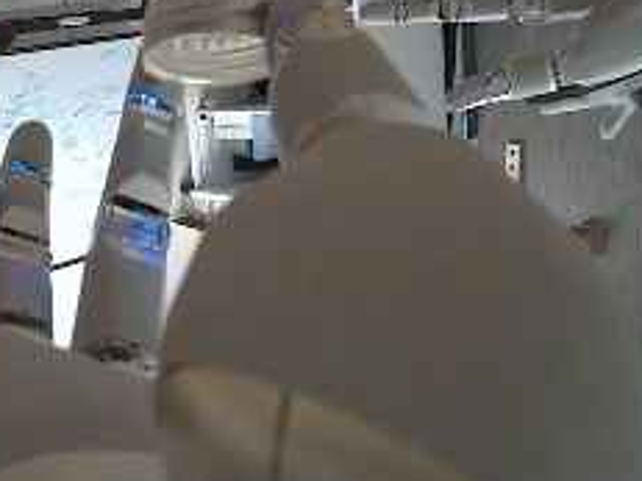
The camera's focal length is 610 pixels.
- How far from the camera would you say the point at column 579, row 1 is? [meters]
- 0.42 m
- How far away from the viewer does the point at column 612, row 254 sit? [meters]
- 2.22 m
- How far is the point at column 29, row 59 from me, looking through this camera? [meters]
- 1.88 m
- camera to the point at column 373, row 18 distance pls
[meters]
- 0.46 m
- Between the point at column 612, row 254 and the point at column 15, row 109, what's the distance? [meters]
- 1.92 m
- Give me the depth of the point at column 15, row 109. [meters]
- 1.86 m
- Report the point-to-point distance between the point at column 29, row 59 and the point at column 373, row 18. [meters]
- 1.79 m
